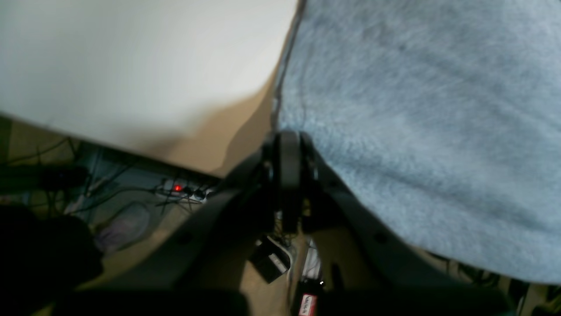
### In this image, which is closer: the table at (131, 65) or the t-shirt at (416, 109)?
The table

